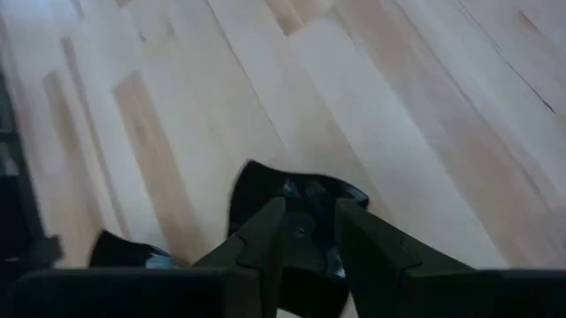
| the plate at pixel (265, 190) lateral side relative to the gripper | left |
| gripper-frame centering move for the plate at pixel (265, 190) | left: 2.1 cm / down: 3.1 cm |
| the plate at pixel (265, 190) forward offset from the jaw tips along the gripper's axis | 7.6 cm |
